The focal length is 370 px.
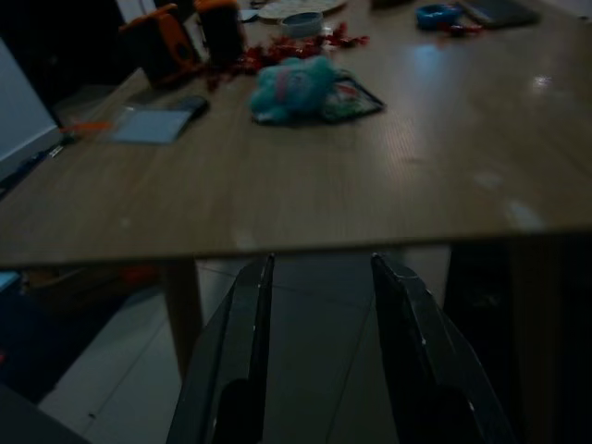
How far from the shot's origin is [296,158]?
0.35 m

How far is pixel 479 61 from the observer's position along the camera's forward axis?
1.516ft

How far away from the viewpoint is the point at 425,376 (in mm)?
68

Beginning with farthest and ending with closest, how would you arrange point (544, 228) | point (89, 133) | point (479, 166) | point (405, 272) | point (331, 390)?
point (331, 390) > point (89, 133) > point (479, 166) > point (544, 228) > point (405, 272)

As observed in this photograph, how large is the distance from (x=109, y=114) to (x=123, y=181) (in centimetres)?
18.2

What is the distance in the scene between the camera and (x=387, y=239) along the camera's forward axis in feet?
0.86

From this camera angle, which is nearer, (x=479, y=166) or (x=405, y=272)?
(x=405, y=272)

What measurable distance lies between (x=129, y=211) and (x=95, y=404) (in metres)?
0.84

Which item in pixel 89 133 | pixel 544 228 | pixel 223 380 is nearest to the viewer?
pixel 223 380

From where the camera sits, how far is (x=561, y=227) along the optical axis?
245 millimetres

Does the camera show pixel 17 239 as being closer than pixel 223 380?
No

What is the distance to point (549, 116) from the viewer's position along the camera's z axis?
0.34m

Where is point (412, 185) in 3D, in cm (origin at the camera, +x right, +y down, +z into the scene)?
(9.0, -3.1, 30.0)

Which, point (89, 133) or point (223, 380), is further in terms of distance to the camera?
point (89, 133)

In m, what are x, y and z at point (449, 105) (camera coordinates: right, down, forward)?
(0.155, -0.123, 0.388)

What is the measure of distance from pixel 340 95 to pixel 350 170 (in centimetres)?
12.8

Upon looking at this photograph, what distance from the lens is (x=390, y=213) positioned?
0.916 feet

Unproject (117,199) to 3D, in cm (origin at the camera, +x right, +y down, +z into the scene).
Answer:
(-17.1, -2.3, 34.8)

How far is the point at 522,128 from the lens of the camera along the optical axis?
0.34 m

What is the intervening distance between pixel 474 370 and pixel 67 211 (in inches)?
14.79

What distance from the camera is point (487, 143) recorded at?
327 mm

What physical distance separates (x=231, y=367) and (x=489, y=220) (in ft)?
0.79

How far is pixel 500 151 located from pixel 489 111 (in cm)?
7.3
